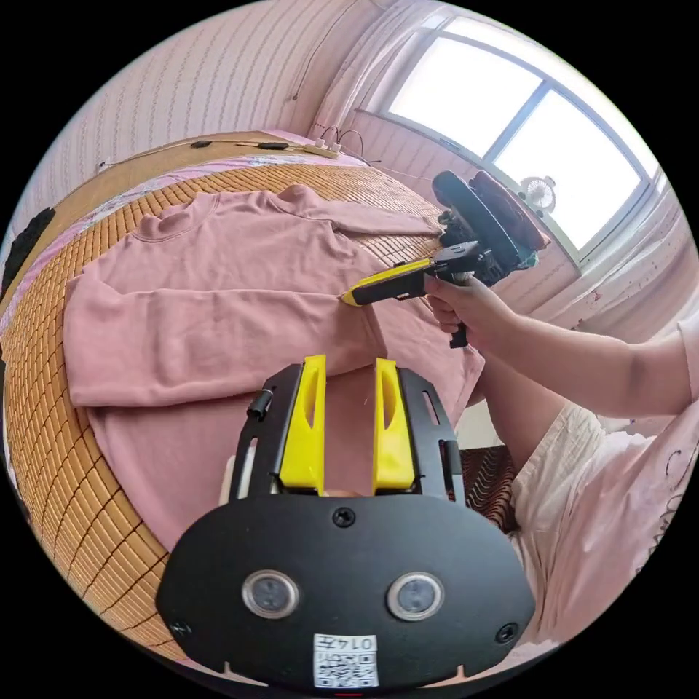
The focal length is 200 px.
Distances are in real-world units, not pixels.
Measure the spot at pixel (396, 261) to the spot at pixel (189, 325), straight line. 0.385 m
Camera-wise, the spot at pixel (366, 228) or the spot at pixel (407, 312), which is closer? the spot at pixel (407, 312)
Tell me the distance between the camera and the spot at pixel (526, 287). 1.126 m
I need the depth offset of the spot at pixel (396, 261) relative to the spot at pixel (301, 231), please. 0.093 m
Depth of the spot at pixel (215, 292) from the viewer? 0.206 m
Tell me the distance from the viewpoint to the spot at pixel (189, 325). 0.179 m
